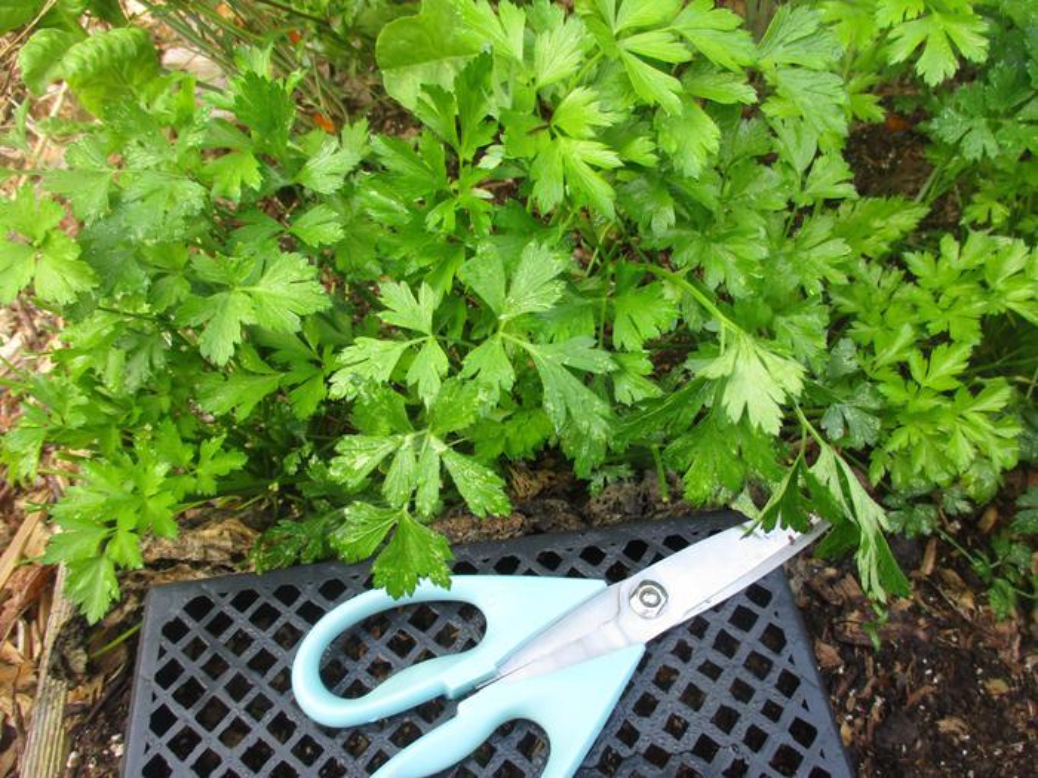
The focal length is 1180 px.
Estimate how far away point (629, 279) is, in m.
0.441
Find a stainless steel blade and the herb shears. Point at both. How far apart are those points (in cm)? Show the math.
Stainless steel blade: at (654, 586), depth ≈ 44.2 cm
Herb shears: at (537, 649), depth ≈ 43.1 cm
Offset across the image ≈ 4.9 cm
Depth offset = 44.2 - 43.1 = 1.1 cm
Total distance = √(offset across the image² + depth offset²) = √(4.9² + 1.1²) = 5.0 cm
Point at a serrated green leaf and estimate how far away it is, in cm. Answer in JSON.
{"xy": [755, 381], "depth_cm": 41.1}
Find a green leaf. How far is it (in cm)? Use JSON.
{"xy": [865, 525], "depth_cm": 43.2}
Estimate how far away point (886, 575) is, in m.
0.430
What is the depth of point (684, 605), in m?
0.438
